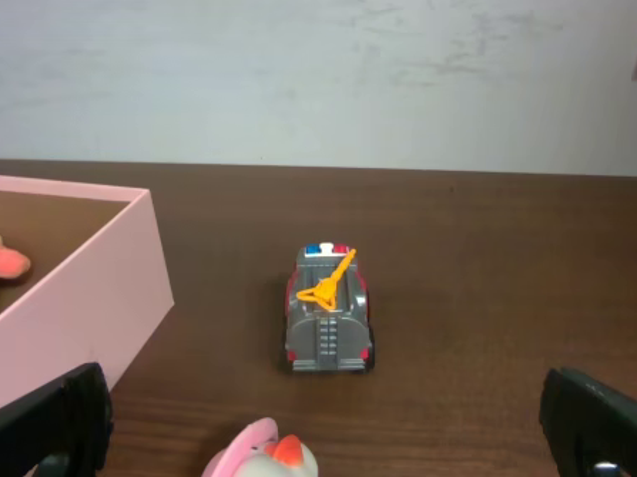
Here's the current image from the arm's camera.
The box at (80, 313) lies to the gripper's left.
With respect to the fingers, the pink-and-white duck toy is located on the left.
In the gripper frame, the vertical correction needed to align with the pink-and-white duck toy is 124 mm down.
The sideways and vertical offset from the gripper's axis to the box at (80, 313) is 142 mm left and 85 mm down.
